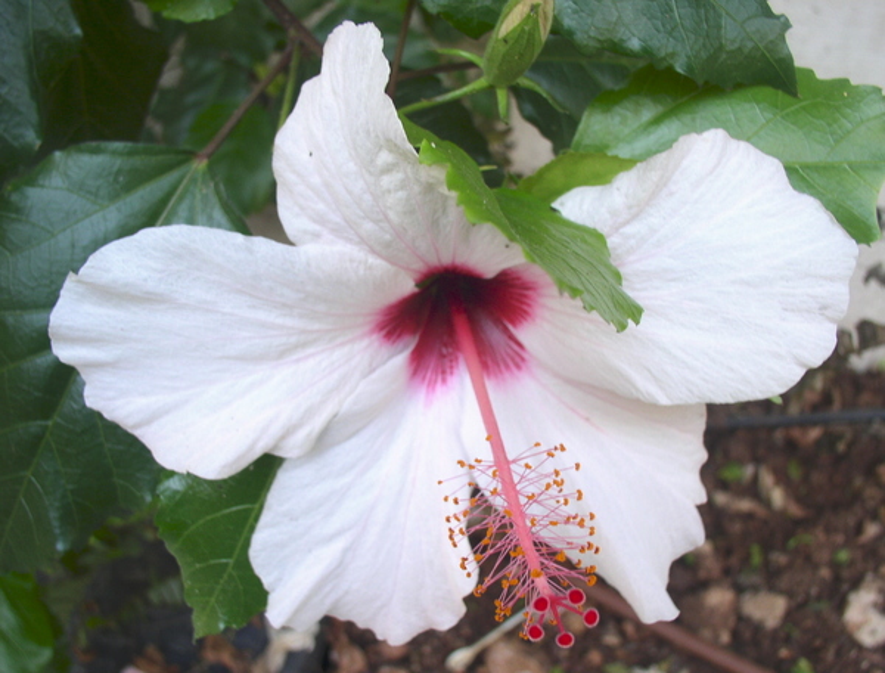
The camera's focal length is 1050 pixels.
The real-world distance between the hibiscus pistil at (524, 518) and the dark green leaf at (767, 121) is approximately 8cm.
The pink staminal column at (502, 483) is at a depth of 17cm.
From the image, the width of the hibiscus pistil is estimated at 2cm.
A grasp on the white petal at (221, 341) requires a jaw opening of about 5cm.
